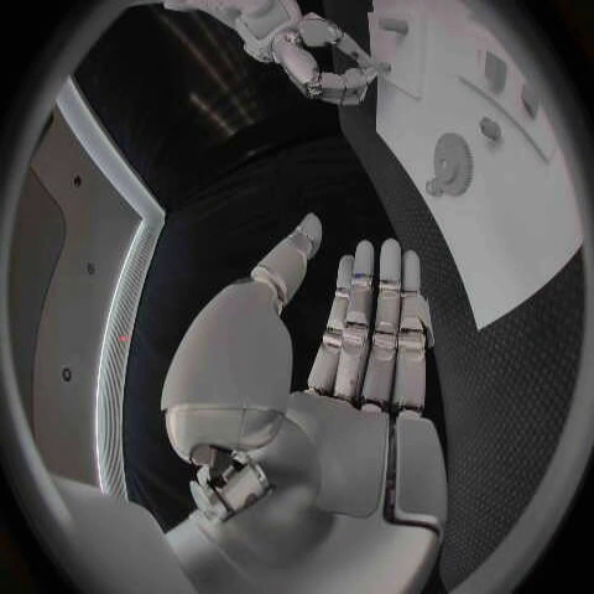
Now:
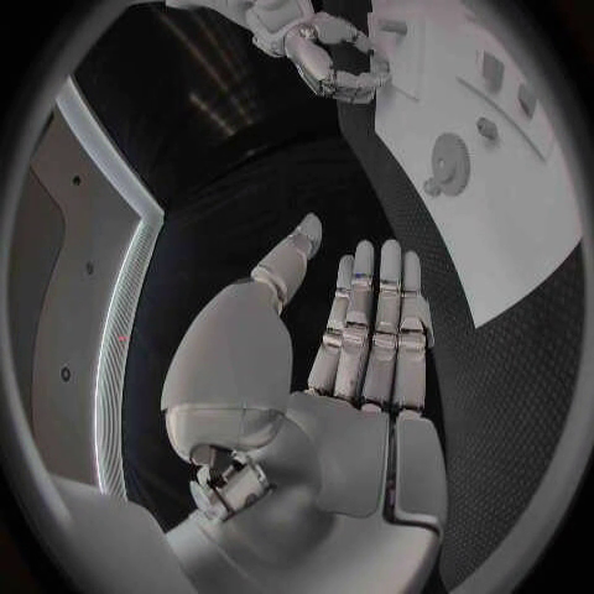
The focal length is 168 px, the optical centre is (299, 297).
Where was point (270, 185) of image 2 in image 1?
[270, 185]
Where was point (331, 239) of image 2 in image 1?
[331, 239]
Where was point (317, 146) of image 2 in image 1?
[317, 146]
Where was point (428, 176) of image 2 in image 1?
[430, 176]
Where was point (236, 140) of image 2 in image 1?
[237, 140]
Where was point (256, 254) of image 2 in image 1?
[256, 254]
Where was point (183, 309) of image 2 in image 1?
[184, 310]
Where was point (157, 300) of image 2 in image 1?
[158, 300]
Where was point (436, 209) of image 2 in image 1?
[438, 210]
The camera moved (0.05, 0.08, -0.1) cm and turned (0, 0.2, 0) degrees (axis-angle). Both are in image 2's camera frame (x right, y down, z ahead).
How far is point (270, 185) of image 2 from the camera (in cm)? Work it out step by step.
In image 1: (270, 185)
Lens distortion: too large to triangulate
Depth: about 94.4 cm
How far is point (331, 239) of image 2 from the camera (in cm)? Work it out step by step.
In image 1: (331, 239)
Lens distortion: too large to triangulate
Depth: about 70.3 cm
